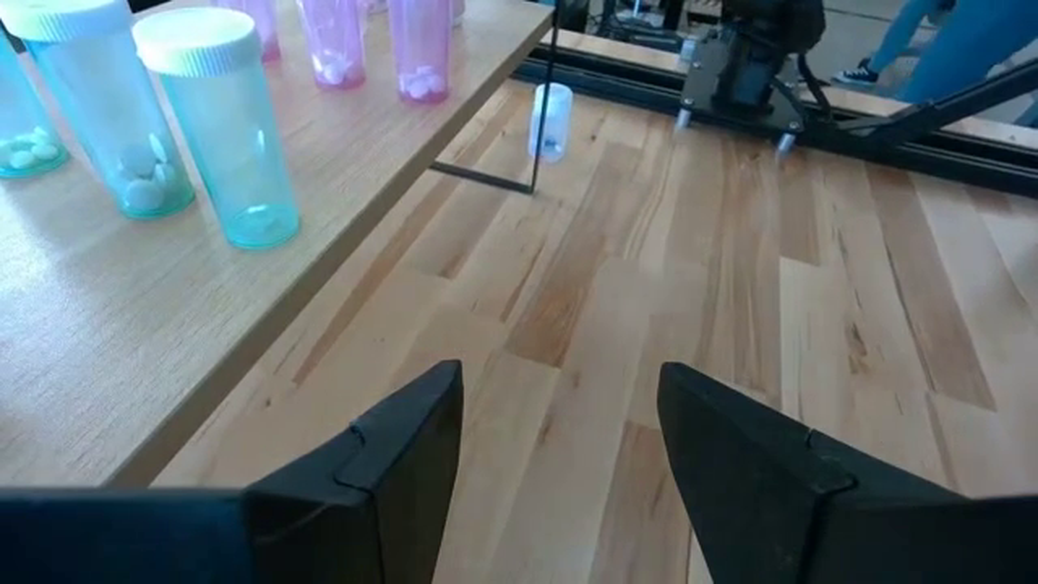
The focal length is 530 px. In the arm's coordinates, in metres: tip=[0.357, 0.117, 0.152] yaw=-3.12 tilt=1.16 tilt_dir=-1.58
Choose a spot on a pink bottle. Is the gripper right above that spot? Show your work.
Pink bottle: pixel (347, 73)
Where the gripper would land: below the image
Offset right in the image ≈ -0.089 m
Offset up in the image ≈ 0.173 m
Image right, in the arm's axes = (cos(yaw), sin(yaw)) = (cos(-3.12), sin(-3.12)) = (-1.000, -0.022)
Image up, in the arm's axes = (-sin(yaw), cos(yaw)) = (0.022, -1.000)
Move = offset right · image right + offset up · image up = -0.089 · (-1.000, -0.022) + 0.173 · (0.022, -1.000) = (0.093, -0.171) m
New position = tip + move = (0.357, 0.117) + (0.093, -0.171) = (0.450, -0.054) m
Length of the move = √(0.093² + (-0.171)²) = 0.195 m
Lined up (within 0.02 m)? 0.195 ≥ 0.02, so no
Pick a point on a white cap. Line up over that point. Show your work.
White cap: pixel (197, 41)
Where the gripper would land: below the image
Offset right in the image ≈ -0.089 m
Offset up in the image ≈ 0.061 m
Image right, in the arm's axes = (cos(yaw), sin(yaw)) = (cos(-3.12), sin(-3.12)) = (-1.000, -0.022)
Image up, in the arm's axes = (-sin(yaw), cos(yaw)) = (0.022, -1.000)
Move = offset right · image right + offset up · image up = -0.089 · (-1.000, -0.022) + 0.061 · (0.022, -1.000) = (0.090, -0.059) m
New position = tip + move = (0.357, 0.117) + (0.090, -0.059) = (0.447, 0.058) m
Length of the move = √(0.090² + (-0.059)²) = 0.108 m
Already lined up (within 0.02 m)? 0.108 ≥ 0.02, so no
